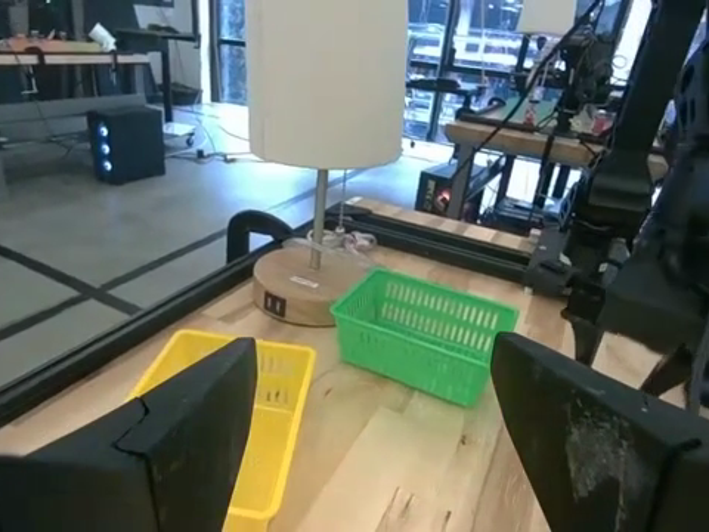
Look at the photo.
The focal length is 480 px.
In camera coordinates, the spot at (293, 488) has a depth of 32 centimeters.
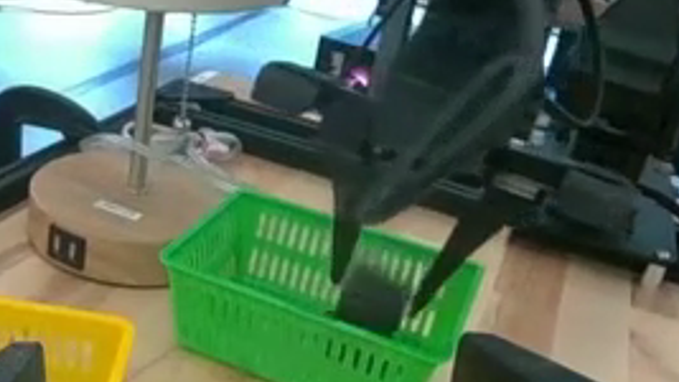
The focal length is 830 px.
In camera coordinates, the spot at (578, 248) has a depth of 66 centimeters.
